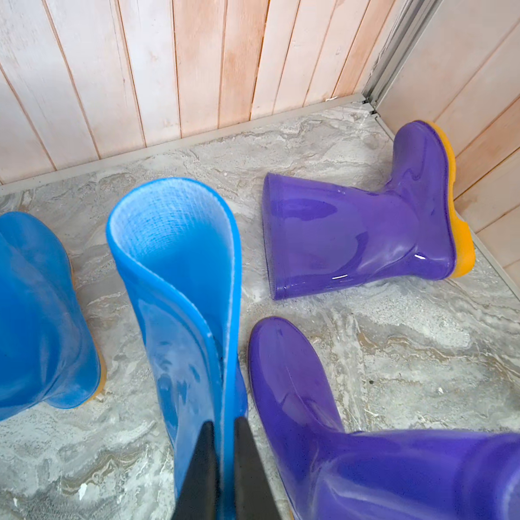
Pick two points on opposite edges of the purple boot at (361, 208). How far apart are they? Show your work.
Real size ≈ 26.7 cm
Opposite edges: (262, 221), (451, 197)
Apparent size = sqrt((451 - 262)^2 + (221 - 197)^2) = 191 px
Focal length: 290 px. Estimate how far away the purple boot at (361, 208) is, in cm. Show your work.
Depth = focal length * real size / apparent size = 290 * 26.7 / 191 = 40.5 cm
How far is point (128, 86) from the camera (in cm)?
40.2
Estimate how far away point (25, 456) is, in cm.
29.5
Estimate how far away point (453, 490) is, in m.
0.103
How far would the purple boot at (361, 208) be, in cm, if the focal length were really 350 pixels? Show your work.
Depth = focal length * real size / apparent size = 350 * 26.7 / 191 = 48.9 cm
